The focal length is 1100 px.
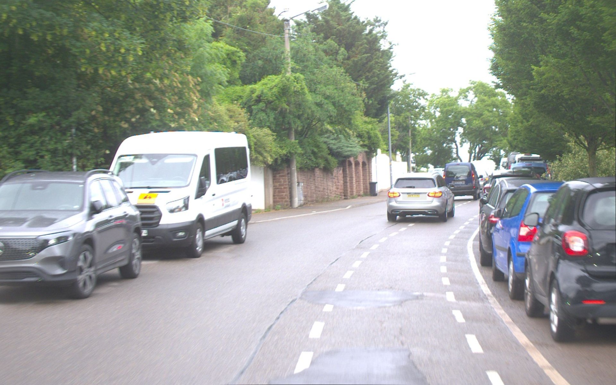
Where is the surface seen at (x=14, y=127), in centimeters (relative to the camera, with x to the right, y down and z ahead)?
(-697, -146, 2627)

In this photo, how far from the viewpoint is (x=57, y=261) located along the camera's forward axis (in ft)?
44.7

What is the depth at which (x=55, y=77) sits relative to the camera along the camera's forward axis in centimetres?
2969

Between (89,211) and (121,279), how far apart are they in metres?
2.28

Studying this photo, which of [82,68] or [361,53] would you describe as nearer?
[82,68]

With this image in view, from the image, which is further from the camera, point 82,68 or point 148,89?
point 148,89

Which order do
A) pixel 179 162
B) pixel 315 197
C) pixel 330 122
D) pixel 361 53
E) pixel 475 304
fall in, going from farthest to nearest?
pixel 361 53 > pixel 330 122 > pixel 315 197 > pixel 179 162 > pixel 475 304

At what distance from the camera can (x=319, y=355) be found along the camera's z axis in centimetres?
974

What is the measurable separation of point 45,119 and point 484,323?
16.2 m

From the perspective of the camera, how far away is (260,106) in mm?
49569

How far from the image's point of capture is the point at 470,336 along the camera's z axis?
1098 cm

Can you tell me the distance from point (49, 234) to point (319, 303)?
346 centimetres

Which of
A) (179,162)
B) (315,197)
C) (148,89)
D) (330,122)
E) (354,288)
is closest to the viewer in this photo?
(354,288)

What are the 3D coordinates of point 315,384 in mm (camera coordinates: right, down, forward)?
(73, 1479, 8341)

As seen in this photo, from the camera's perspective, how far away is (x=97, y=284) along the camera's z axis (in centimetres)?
1429

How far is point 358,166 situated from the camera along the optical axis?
6615 centimetres

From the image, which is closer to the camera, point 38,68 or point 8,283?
point 8,283

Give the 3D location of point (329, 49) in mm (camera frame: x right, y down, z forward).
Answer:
(1389, -8147, 64968)

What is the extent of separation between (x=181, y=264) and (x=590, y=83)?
9.06m

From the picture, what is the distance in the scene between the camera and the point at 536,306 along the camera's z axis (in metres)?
12.1

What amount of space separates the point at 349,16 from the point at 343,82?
84.4 feet

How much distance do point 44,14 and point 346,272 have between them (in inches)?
401

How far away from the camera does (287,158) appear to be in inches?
1951
